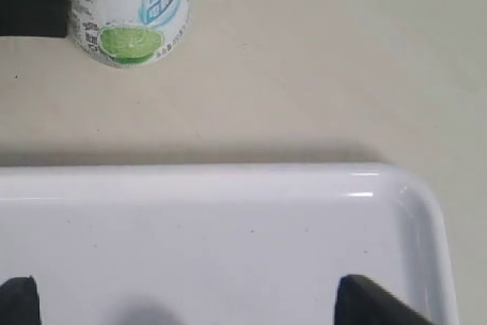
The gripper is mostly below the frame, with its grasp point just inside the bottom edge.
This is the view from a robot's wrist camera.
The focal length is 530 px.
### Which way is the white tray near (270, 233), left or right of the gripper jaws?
right

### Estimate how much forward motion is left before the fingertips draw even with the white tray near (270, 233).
approximately 14.3 centimeters

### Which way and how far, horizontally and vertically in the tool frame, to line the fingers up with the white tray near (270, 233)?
right 4.6 centimeters and down 5.3 centimeters

